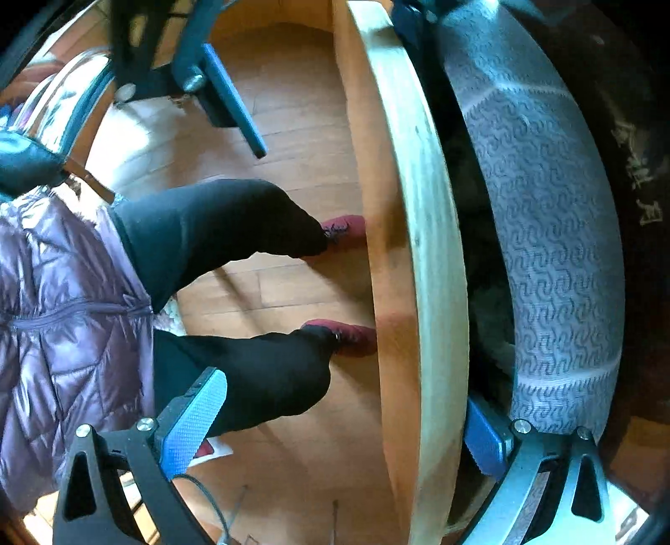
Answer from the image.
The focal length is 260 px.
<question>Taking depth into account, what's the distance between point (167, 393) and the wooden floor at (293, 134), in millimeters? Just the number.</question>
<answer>912</answer>
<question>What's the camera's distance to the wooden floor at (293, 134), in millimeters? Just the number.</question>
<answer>833</answer>
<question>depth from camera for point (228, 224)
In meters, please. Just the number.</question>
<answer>0.380</answer>
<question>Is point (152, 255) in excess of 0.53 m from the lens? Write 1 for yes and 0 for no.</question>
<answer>0</answer>
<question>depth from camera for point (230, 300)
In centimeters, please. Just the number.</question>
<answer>84.0</answer>
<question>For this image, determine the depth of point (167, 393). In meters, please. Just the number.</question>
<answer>0.252</answer>
